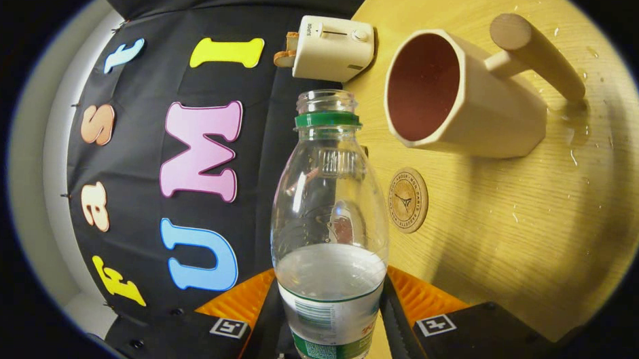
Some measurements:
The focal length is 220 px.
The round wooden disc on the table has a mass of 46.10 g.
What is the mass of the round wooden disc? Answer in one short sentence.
The round wooden disc has a mass of 46.10 g.

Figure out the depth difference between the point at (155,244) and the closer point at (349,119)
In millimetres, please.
Approx. 522 millimetres.

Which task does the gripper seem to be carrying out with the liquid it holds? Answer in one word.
Pouring

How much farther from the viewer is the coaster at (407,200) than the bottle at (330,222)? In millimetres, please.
Approx. 198 millimetres.

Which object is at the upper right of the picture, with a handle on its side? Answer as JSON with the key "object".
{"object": "mug"}

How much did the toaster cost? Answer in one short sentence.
The photo doesn't show what the toaster cost.

